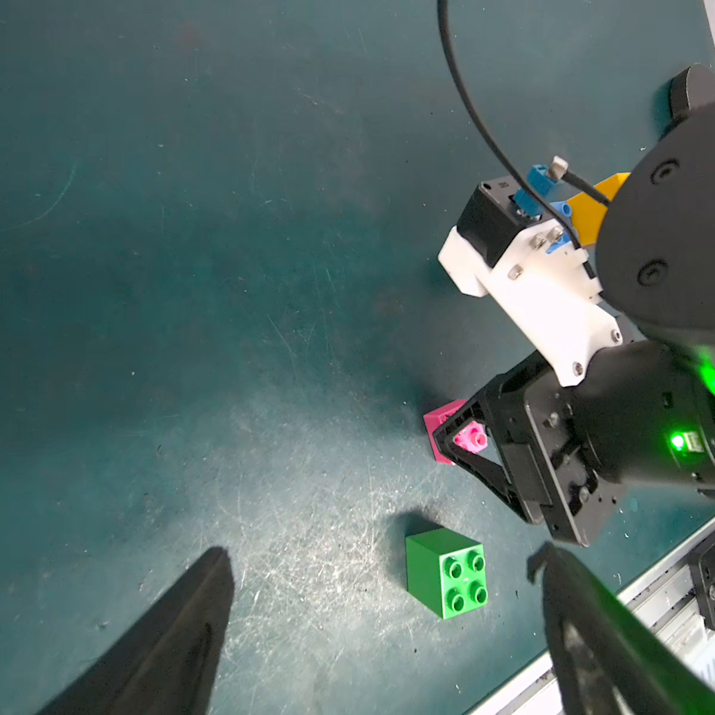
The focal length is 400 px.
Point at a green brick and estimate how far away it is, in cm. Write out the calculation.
Position in the image: (444, 557)
Endpoints: (407, 576), (485, 570)
Size in pixels = sqrt((485 - 407)^2 + (576 - 570)^2) = 78 px
Physical size ≈ 4.7 cm
Depth = focal length * physical size / size in pixels = 400 * 4.7 / 78 = 24.1 cm
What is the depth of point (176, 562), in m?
0.193
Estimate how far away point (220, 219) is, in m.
0.223
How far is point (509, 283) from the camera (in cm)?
18.3
